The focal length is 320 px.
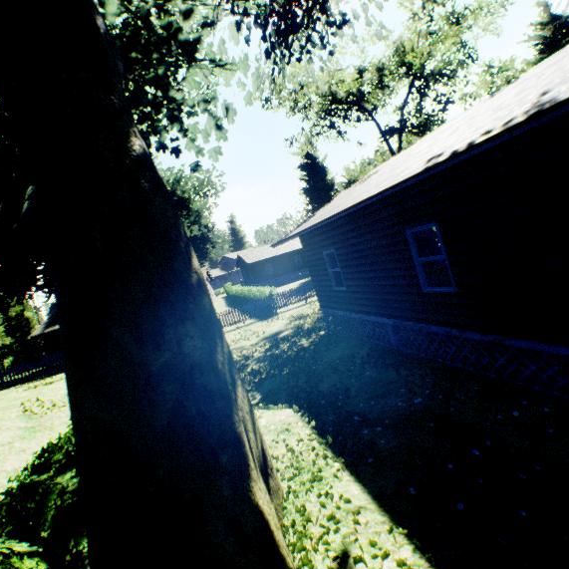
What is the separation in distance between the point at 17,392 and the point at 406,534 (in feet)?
52.3

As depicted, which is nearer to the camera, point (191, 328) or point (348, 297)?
point (191, 328)

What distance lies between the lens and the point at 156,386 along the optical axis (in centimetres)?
308

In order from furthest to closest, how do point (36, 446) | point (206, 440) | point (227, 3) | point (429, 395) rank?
point (36, 446)
point (429, 395)
point (227, 3)
point (206, 440)

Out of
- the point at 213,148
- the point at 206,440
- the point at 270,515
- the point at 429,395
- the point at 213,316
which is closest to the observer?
the point at 206,440

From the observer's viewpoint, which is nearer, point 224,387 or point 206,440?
point 206,440

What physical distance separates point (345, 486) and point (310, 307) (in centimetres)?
1729

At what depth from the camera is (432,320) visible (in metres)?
8.06

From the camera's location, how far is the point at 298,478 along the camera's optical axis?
16.3 feet

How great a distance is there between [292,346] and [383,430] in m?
8.49

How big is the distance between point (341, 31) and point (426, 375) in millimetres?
10469

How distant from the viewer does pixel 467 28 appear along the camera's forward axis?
60.3 ft

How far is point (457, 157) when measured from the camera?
15.1ft

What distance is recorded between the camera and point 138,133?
369 cm

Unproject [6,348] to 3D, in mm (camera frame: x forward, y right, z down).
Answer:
(38375, -34057, 7800)

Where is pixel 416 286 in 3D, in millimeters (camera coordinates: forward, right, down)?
(8233, 3339, 44)

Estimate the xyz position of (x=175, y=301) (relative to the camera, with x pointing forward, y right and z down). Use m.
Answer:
(3.26, -1.12, 0.17)

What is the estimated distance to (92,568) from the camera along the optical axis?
10.9 feet

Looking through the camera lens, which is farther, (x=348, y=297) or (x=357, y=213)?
(x=348, y=297)

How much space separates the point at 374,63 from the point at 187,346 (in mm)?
28885

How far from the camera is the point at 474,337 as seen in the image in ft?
22.5

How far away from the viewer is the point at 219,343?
3.78 m

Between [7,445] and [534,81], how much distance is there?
1529 centimetres
